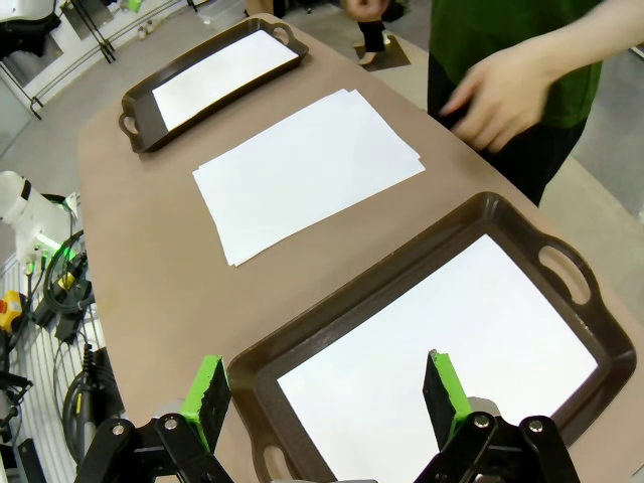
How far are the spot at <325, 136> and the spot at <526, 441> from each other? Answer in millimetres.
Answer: 522 mm
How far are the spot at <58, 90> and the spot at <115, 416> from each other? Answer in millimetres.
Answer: 4634 mm
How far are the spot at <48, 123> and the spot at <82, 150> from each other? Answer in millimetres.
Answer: 3519 mm
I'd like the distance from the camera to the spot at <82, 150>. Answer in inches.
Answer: 28 in from the camera.
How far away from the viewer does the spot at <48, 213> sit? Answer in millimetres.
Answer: I'd estimate 709 mm.
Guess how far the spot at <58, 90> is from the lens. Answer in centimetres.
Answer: It's 333 cm away.
